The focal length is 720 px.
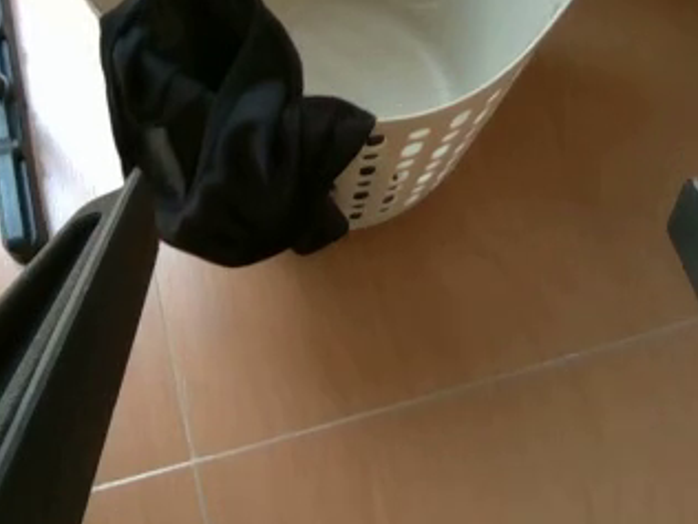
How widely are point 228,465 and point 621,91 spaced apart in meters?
0.647

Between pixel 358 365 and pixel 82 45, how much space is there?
0.483m

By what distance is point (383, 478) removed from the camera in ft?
2.289

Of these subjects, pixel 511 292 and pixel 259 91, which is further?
pixel 511 292

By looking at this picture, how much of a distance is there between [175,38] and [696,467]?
25.10 inches

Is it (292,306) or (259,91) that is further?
(292,306)

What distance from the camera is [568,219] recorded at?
81.4 centimetres

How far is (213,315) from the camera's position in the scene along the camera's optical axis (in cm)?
74.0

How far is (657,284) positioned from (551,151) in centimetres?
19.7

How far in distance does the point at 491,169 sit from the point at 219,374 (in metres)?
0.389

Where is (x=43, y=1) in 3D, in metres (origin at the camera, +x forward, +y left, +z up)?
(0.828, 0.357, 0.305)

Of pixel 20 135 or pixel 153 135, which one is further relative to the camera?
pixel 20 135

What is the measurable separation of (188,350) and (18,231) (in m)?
0.213

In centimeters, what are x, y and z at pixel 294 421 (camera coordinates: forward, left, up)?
(71.0, 5.3, -15.7)

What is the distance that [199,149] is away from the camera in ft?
1.713

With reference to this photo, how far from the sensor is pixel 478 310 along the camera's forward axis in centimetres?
77.1

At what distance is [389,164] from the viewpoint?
1.956 ft

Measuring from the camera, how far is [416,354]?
2.443 ft

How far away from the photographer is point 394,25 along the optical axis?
33.02 inches

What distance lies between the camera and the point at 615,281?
790 mm

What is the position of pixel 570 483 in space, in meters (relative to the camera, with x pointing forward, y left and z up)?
(0.706, -0.220, -0.219)
